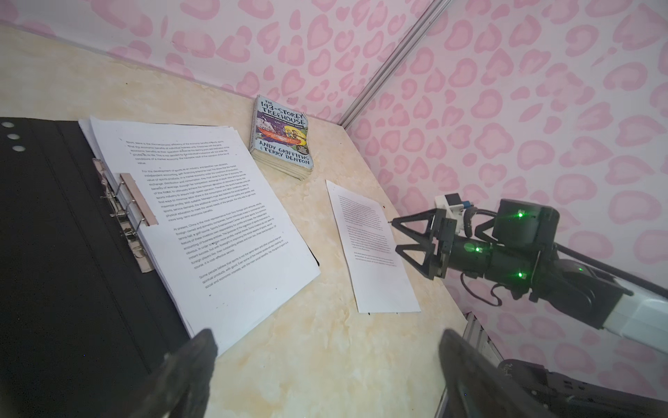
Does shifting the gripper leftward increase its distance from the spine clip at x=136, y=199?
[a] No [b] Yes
a
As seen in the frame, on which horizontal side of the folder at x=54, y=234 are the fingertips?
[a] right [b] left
a
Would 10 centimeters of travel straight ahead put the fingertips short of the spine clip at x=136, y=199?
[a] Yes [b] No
a
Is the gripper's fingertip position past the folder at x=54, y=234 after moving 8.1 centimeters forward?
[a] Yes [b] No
b
